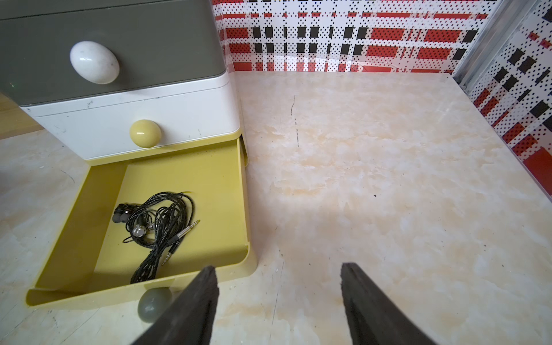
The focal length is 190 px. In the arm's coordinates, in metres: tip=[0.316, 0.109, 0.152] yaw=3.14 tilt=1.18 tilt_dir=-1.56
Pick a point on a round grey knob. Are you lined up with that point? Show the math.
Round grey knob: at (156, 300)
Spot straight below the gripper: (285, 317)
Gap right in the picture ≈ -0.121 m
Gap up in the picture ≈ 0.008 m
Picture right, in the arm's axes = (cos(yaw), sin(yaw)) = (cos(3.14), sin(3.14)) = (-1.000, 0.002)
Picture up, in the arm's axes = (-sin(yaw), cos(yaw)) = (-0.002, -1.000)
Move = gap right × picture right + gap up × picture up = -0.121 × (-1.000, 0.002) + 0.008 × (-0.002, -1.000) = (0.121, -0.008) m
New position = tip + move = (0.316, 0.109) + (0.121, -0.008) = (0.437, 0.101) m
Distance to move = √(0.121² + (-0.008)²) = 0.121 m
Lined up (within 0.02 m)? 0.121 ≥ 0.02, so no
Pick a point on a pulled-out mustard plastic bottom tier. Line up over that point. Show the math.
Pulled-out mustard plastic bottom tier: at (90, 265)
Spot straight below the gripper: (285, 317)
Gap right in the picture ≈ -0.231 m
Gap up in the picture ≈ 0.046 m
Picture right, in the arm's axes = (cos(yaw), sin(yaw)) = (cos(3.14), sin(3.14)) = (-1.000, 0.002)
Picture up, in the arm's axes = (-sin(yaw), cos(yaw)) = (-0.002, -1.000)
Move = gap right × picture right + gap up × picture up = -0.231 × (-1.000, 0.002) + 0.046 × (-0.002, -1.000) = (0.231, -0.046) m
New position = tip + move = (0.316, 0.109) + (0.231, -0.046) = (0.547, 0.063) m
Distance to move = √(0.231² + (-0.046)²) = 0.236 m
Lined up to begin with (within 0.02 m)? 0.236 ≥ 0.02, so no
